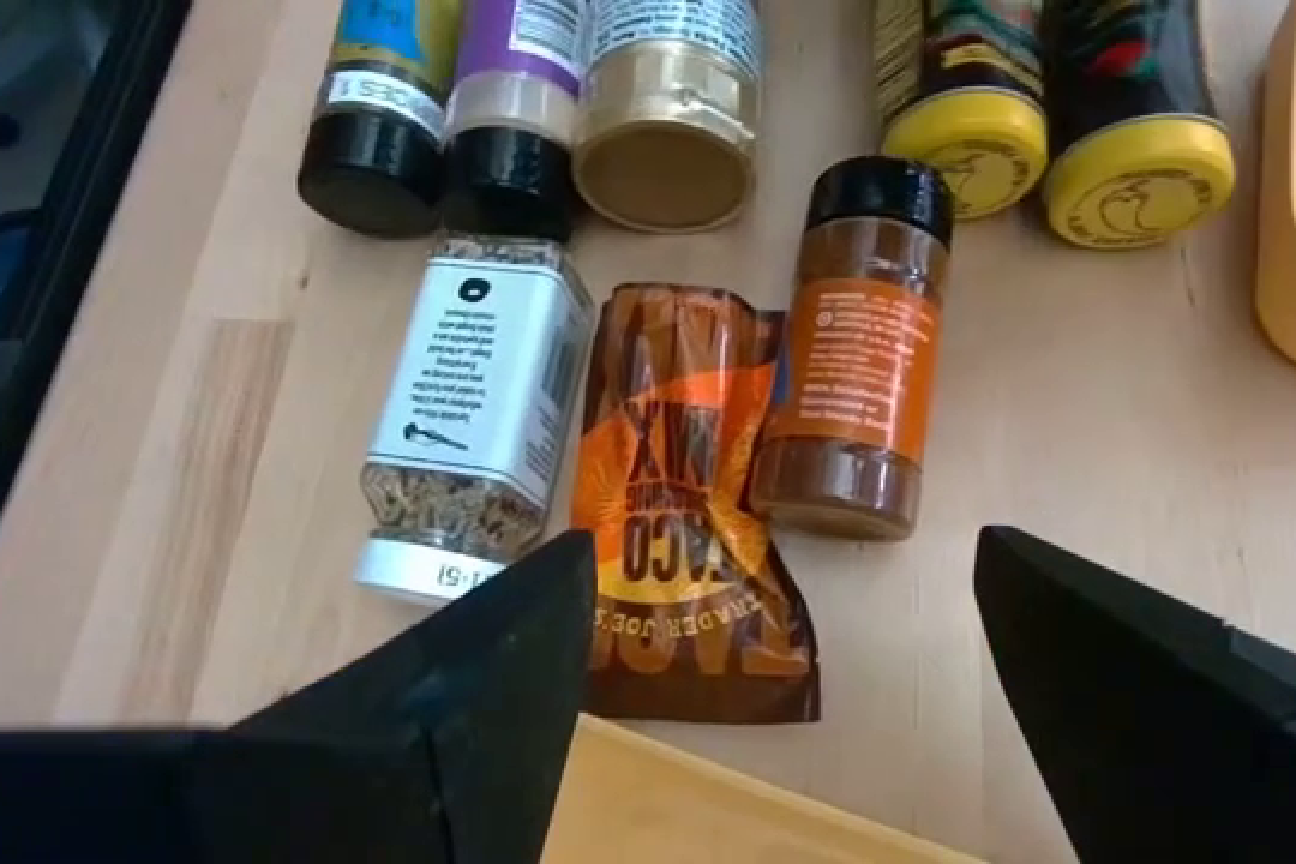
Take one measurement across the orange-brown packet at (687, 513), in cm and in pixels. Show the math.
True size ≈ 12.0 cm
Edges: (670, 286), (704, 721)
Apparent size = √((704 − 670)² + (721 − 286)²) = 436 px
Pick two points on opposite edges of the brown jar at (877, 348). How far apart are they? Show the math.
True size ≈ 4.0 cm
Edges: (788, 334), (935, 358)
Apparent size = √((935 − 788)² + (358 − 334)²) = 149 px
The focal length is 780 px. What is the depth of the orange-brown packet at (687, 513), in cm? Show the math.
Depth = focal length × true size / apparent size = 780 × 12.0 / 436 = 21.5 cm
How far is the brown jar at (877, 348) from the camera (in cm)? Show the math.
Depth = focal length × true size / apparent size = 780 × 4.0 / 149 = 20.9 cm
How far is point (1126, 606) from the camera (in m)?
0.077
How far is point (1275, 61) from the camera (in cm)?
25.4
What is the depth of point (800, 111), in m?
0.283
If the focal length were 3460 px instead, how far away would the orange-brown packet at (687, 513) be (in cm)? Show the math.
Depth = focal length × true size / apparent size = 3460 × 12.0 / 436 = 95.2 cm
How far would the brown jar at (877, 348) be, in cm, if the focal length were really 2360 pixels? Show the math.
Depth = focal length × true size / apparent size = 2360 × 4.0 / 149 = 63.4 cm
